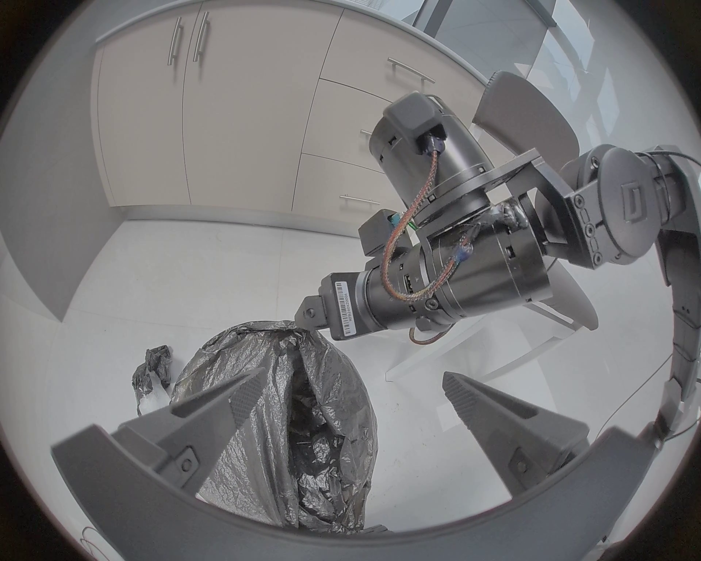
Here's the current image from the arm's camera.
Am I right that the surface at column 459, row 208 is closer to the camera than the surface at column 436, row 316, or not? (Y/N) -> Y
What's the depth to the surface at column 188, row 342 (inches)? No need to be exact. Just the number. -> 15
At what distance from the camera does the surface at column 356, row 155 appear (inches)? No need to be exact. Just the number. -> 21
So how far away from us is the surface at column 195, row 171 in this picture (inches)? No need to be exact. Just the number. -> 17
